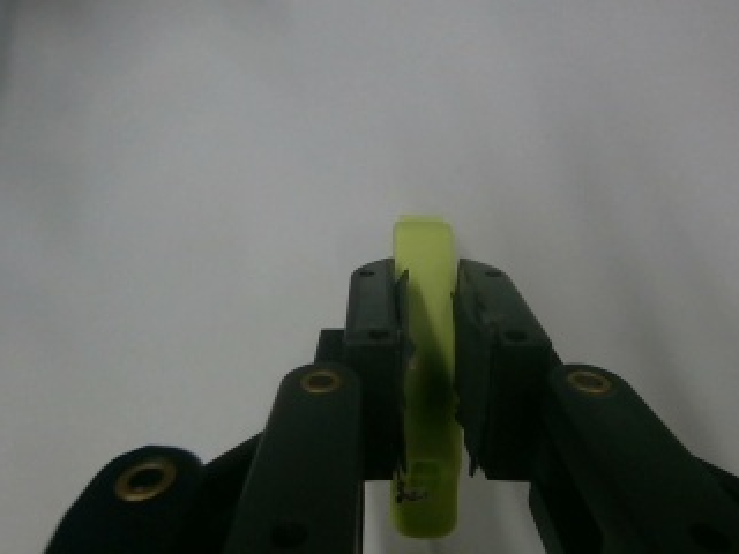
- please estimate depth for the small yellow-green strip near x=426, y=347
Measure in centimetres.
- 8.6 cm
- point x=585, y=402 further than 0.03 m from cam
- yes
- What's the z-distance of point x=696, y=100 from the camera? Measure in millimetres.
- 162 mm
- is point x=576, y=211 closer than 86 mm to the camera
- no
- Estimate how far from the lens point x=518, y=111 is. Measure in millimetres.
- 162 mm
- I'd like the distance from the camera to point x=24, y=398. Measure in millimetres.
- 130 mm
